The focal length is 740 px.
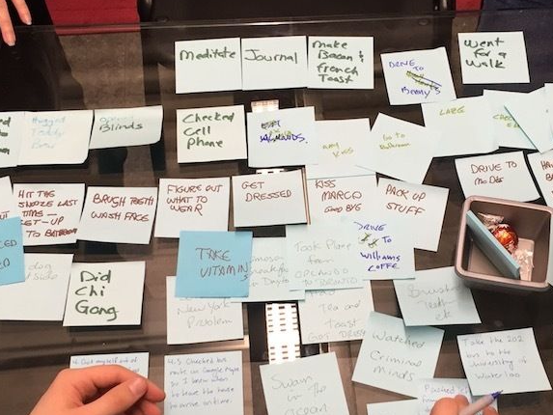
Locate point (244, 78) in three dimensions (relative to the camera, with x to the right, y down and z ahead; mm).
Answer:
(-48, -200, 1179)

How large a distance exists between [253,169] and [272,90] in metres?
0.15

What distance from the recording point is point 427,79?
45.7 inches

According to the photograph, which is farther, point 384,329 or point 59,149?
point 59,149

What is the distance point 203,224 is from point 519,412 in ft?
1.60

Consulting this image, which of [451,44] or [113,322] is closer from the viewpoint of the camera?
[113,322]

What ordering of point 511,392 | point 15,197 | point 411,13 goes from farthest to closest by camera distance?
point 411,13
point 15,197
point 511,392

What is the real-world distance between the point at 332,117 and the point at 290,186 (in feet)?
0.48

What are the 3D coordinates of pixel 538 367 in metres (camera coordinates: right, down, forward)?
(0.33, 0.20, 0.91)

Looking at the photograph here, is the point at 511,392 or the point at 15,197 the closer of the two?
the point at 511,392

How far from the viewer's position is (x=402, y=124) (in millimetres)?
1113

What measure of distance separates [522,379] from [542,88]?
475 mm

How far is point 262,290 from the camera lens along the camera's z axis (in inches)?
38.6

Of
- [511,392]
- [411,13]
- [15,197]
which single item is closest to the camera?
[511,392]

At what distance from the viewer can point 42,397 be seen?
0.89 metres

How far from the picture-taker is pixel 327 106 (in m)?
1.15

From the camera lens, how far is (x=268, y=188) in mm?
1063

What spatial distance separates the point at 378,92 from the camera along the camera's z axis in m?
1.16

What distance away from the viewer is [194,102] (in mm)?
1173

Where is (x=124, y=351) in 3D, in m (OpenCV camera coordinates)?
(-0.20, 0.19, 0.96)

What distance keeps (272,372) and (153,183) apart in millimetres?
337

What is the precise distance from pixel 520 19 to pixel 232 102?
1.65ft

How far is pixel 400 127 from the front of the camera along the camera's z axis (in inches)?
43.6
